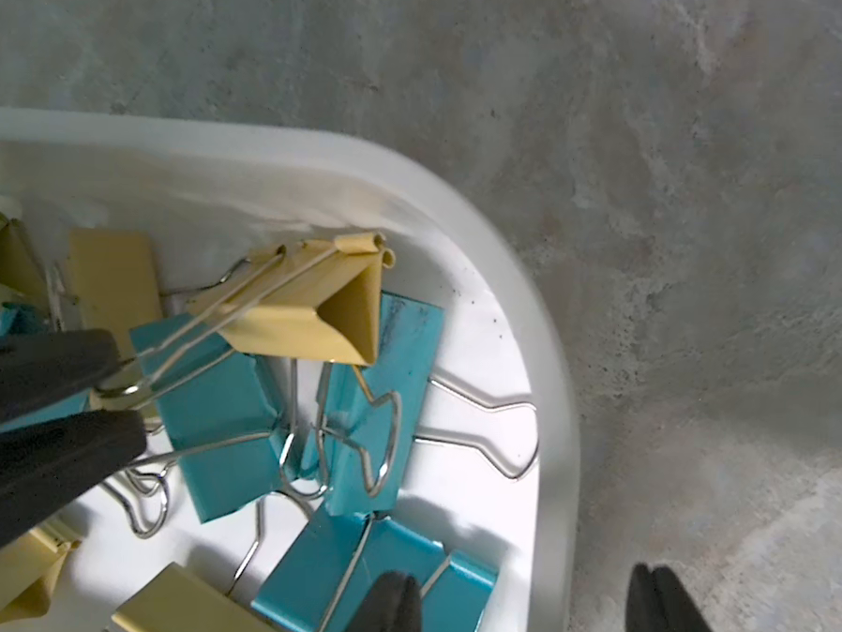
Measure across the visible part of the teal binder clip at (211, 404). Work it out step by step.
Actual size: about 4.5 cm
Edge pixels: (198, 345), (237, 510)
Apparent size = sqrt((237 - 198)^2 + (510 - 345)^2) = 170 px
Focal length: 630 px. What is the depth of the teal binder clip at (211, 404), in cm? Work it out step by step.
Depth = focal length * actual size / apparent size = 630 * 4.5 / 170 = 16.7 cm
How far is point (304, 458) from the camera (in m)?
0.176
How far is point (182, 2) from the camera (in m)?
0.196
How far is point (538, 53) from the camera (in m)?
0.169
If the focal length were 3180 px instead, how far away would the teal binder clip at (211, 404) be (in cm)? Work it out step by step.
Depth = focal length * actual size / apparent size = 3180 * 4.5 / 170 = 84.2 cm
